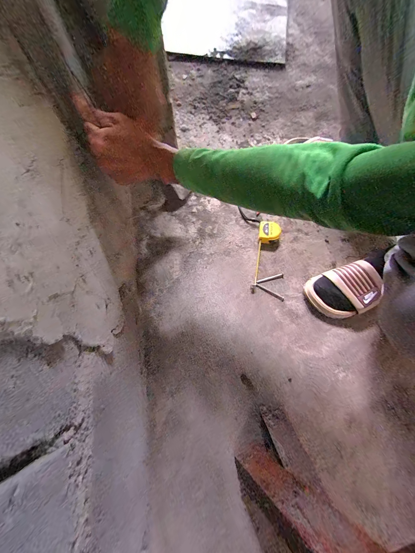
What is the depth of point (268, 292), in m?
0.51
